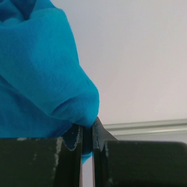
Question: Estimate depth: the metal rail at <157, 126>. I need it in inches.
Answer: Its depth is about 17.3 inches.

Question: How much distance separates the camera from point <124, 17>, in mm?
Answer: Its depth is about 268 millimetres.

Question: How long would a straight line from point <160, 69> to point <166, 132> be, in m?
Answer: ~0.201 metres

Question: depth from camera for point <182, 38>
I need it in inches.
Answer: 11.8 inches from the camera.

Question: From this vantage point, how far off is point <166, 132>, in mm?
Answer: Roughly 438 millimetres from the viewpoint.

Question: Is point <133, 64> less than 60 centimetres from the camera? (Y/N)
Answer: Y.

